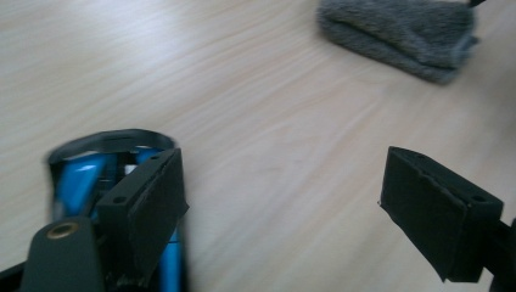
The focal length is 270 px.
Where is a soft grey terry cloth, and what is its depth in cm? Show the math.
Location: (410, 33)
Edges: (334, 41), (475, 41)
Size in the image = 475 - 334 = 141 px
Actual size ≈ 12.7 cm
Distance from the camera = focal length · actual size / size in the image = 270 · 12.7 / 141 = 24.3 cm
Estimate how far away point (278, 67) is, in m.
0.239
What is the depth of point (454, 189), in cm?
6.3
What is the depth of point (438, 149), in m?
0.212
